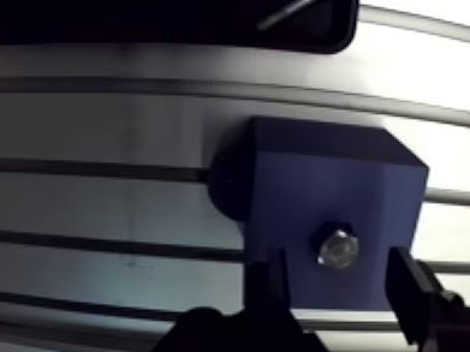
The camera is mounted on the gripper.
the metal bolt at (339,245) width estimate: 1.7 cm.
